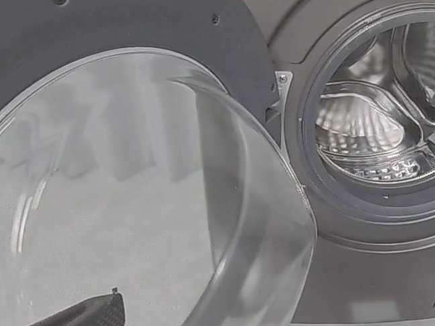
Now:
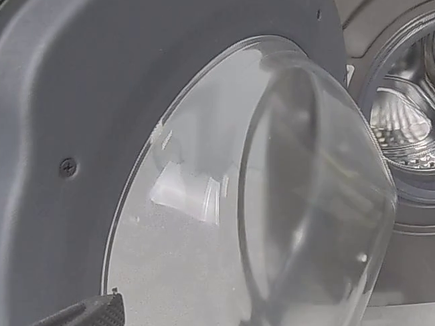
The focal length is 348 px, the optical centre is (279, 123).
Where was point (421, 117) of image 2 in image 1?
[394, 123]
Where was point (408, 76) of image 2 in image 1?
[377, 81]
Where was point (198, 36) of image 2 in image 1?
[7, 58]
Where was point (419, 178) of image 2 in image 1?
[380, 191]
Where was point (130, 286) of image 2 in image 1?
out of view
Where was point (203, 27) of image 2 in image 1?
[12, 48]
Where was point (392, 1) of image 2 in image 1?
[333, 0]
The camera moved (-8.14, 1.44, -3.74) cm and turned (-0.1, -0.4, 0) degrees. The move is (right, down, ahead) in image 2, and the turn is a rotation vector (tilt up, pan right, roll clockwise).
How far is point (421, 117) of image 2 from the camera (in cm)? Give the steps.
Same point in image 1: (394, 123)
Lens distortion: too large to triangulate
Estimated depth ≈ 81.8 cm
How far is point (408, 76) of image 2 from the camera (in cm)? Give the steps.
Same point in image 1: (377, 81)
Lens distortion: too large to triangulate
Estimated depth ≈ 76.9 cm
